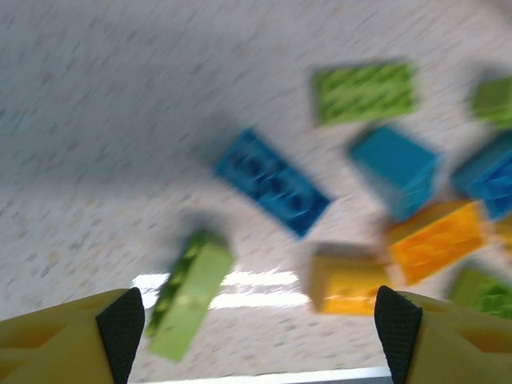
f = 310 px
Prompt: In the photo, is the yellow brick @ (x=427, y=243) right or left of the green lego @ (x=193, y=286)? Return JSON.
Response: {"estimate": "right"}

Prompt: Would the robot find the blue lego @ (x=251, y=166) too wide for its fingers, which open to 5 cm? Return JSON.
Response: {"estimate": false}

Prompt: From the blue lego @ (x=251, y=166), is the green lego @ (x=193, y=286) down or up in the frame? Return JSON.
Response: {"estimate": "down"}

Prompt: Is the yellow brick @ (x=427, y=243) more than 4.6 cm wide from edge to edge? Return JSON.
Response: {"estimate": false}

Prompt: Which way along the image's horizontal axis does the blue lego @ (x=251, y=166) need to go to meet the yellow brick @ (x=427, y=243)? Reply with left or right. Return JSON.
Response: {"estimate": "right"}

